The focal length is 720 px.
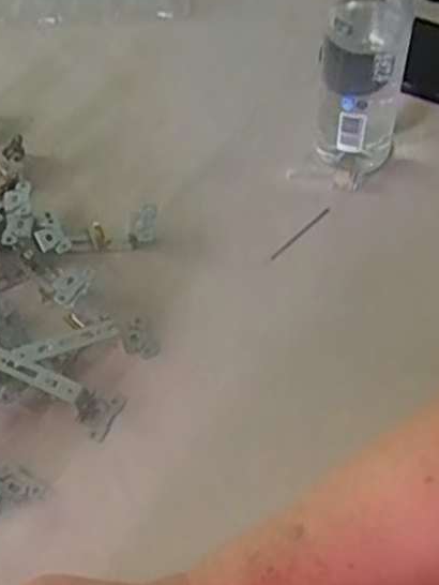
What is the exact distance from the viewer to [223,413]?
0.454 metres

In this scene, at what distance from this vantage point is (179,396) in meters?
0.463

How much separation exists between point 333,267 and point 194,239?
0.102 metres

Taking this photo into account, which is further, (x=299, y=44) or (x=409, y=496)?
(x=299, y=44)

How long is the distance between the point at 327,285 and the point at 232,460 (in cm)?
14.7

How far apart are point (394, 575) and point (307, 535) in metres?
0.049

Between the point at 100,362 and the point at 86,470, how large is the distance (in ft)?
0.251

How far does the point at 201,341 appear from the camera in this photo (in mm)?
486

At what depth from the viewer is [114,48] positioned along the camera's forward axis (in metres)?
0.646

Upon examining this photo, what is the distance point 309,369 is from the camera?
47.1 cm

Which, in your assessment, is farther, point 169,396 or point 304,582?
point 169,396

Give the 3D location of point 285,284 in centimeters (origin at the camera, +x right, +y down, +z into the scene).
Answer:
(4.6, -0.4, 51.1)

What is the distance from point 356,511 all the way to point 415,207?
27.0 cm

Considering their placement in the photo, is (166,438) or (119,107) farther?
(119,107)

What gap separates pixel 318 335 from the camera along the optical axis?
48.6 centimetres

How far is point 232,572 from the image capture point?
33.1 centimetres

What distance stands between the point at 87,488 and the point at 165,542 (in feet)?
0.200

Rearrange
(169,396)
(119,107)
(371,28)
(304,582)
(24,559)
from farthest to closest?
(119,107), (371,28), (169,396), (24,559), (304,582)

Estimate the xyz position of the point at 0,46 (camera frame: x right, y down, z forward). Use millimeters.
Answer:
(-188, -207, 674)

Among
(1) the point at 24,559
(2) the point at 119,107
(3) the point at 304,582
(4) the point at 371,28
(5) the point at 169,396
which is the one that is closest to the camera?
(3) the point at 304,582

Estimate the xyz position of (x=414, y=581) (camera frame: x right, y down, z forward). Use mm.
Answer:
(100, 147, 348)

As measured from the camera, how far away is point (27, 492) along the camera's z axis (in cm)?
42.7

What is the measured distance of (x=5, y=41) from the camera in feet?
2.216
